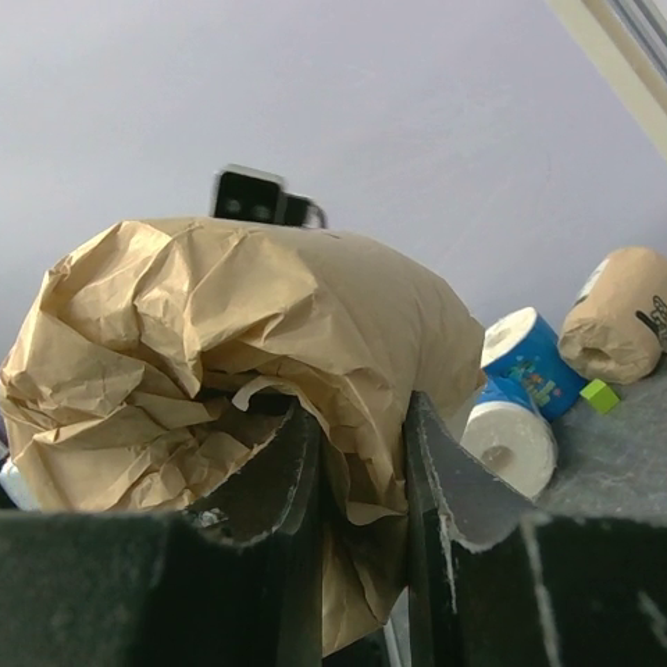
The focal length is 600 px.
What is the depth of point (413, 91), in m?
0.788
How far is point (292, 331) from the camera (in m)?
0.117
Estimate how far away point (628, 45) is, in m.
0.243
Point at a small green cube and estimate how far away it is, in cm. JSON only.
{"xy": [599, 395], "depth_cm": 61.4}
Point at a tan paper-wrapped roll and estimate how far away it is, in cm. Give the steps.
Pixel: (620, 325)
Edges: (590, 378), (659, 256)
Apparent size = √((659 − 590)² + (378 − 256)²) = 140 px
Physical size ≈ 14.5 cm
Depth = focal length × physical size / apparent size = 600 × 14.5 / 140 = 62.1 cm
